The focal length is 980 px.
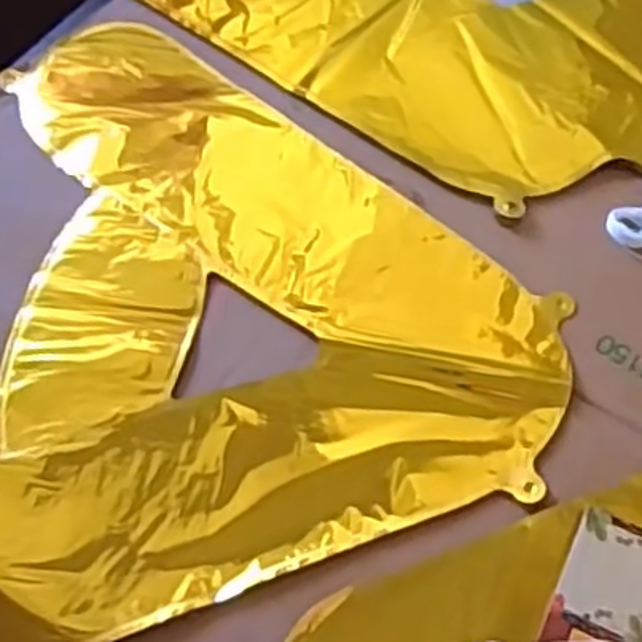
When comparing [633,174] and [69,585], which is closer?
[69,585]

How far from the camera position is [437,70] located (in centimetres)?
60.5

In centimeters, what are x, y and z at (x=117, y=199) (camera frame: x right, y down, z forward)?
(-11.8, -7.0, 56.7)

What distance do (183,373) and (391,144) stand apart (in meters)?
0.185

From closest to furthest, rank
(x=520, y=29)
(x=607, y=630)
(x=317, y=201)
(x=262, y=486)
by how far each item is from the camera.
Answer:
(x=607, y=630), (x=262, y=486), (x=317, y=201), (x=520, y=29)

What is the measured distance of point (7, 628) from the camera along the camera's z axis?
1.497 feet

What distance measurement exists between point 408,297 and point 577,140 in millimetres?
147

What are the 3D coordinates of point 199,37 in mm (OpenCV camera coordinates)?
(-78, -183, 632)

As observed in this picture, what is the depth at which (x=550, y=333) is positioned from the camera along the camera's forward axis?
0.516 metres

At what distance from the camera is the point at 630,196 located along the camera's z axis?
1.816 feet

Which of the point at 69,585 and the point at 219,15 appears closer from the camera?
the point at 69,585

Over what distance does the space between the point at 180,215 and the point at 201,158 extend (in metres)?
0.043

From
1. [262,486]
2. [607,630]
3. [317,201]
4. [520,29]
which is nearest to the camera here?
[607,630]

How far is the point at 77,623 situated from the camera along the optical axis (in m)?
0.458

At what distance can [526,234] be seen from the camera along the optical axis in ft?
1.799

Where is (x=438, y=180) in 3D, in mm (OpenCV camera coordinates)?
(68, -81, 563)

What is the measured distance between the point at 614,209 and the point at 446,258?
102 mm

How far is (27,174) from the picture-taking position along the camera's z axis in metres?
0.580

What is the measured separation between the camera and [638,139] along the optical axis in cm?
56.7

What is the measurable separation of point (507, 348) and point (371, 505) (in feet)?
0.364

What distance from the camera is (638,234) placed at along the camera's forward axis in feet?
1.769

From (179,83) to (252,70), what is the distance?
0.046 meters
